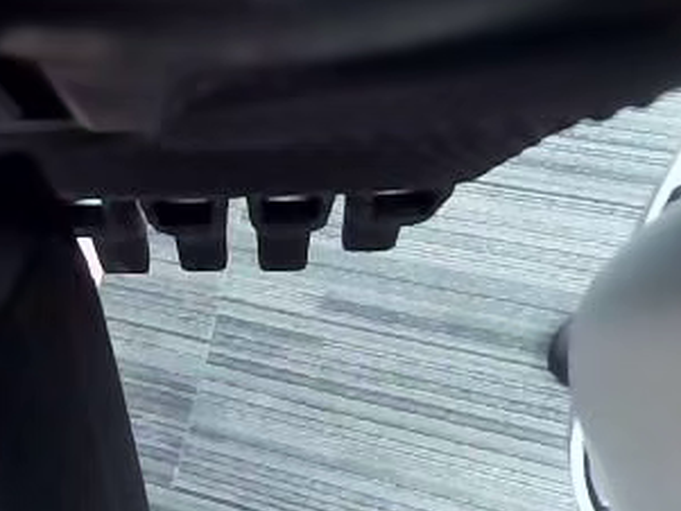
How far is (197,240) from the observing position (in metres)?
0.12

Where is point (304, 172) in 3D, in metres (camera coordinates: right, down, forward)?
(-0.004, -0.009, 0.079)

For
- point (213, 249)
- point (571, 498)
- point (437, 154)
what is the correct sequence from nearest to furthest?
point (437, 154)
point (213, 249)
point (571, 498)

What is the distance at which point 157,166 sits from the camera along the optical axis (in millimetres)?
71

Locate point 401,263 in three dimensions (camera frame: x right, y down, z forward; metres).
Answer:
(0.050, 0.008, 0.606)

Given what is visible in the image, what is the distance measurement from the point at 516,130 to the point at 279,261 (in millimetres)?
78

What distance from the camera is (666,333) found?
136mm

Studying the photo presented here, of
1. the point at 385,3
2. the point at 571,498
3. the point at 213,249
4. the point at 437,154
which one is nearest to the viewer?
the point at 385,3

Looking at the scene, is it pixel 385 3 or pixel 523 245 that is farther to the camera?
pixel 523 245

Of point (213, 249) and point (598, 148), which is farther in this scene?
point (598, 148)

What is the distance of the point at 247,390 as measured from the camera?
592mm

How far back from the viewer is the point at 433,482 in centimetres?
57.0

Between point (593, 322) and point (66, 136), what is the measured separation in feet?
0.43

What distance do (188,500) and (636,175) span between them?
17.98 inches

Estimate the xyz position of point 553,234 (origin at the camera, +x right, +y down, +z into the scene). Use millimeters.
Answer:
(168, -14, 606)

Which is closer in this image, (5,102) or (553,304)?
(5,102)

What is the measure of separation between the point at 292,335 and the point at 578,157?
0.887 feet

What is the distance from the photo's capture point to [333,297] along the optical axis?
0.60 meters

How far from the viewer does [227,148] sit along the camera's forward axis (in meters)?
0.07

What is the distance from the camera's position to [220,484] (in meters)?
0.58

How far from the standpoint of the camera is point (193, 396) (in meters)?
0.59

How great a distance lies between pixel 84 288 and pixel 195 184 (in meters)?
0.02
